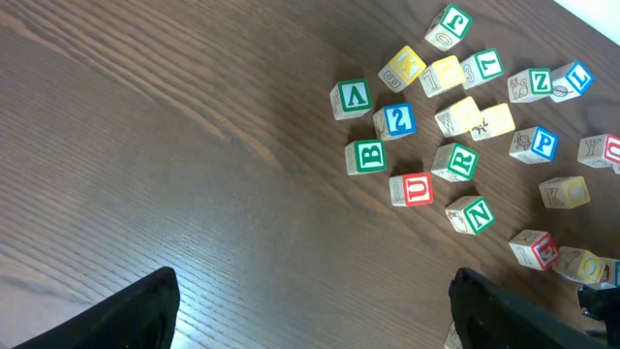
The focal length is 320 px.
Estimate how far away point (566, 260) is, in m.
0.349
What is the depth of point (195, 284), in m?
0.288
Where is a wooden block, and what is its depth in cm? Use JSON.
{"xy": [533, 245], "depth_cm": 32.4}
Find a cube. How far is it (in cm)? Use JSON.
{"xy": [572, 77], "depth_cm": 35.1}
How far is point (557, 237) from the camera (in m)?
0.367
